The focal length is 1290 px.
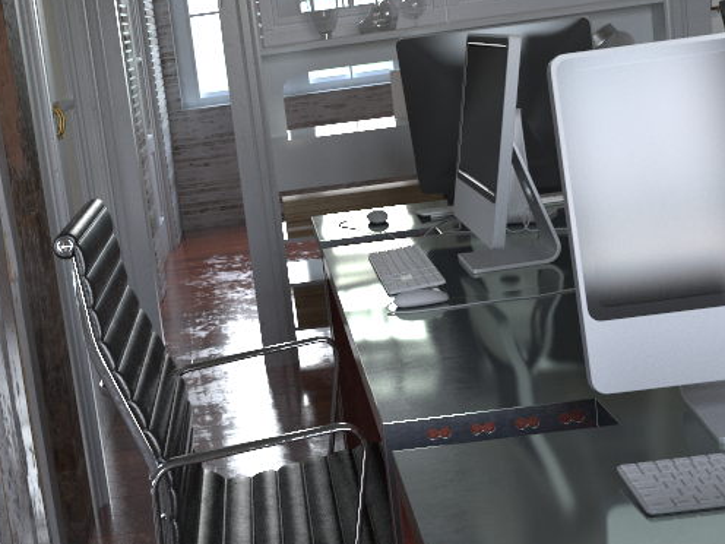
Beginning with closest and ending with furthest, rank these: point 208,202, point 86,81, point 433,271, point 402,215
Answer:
point 433,271
point 402,215
point 86,81
point 208,202

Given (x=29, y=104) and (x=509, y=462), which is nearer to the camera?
(x=509, y=462)

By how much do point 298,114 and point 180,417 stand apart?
644cm

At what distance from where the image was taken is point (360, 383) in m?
3.25

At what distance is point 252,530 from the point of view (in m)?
2.30

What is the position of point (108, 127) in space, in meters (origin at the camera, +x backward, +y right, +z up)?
(-4.75, -0.94, 0.54)

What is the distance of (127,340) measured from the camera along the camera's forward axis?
2188mm

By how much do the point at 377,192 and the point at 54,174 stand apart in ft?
5.52

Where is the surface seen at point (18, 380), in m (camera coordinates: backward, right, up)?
(-2.97, -0.80, -0.26)

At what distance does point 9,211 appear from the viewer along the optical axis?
311cm

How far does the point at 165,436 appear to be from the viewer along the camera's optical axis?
82.2 inches

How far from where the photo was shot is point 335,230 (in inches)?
137

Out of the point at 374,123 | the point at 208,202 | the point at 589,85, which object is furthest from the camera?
the point at 208,202

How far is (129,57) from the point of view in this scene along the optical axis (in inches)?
245

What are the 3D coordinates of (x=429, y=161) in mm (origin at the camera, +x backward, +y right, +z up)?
(-3394, 170, 287)

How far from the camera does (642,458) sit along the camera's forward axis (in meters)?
1.60

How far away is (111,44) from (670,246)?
3448 millimetres

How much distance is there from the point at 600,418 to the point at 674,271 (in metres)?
0.30

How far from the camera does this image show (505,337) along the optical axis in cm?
222

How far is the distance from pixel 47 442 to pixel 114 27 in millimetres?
1989

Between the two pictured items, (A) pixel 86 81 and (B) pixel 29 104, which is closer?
(B) pixel 29 104

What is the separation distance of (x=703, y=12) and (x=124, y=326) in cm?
333

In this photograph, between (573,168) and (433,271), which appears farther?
(433,271)
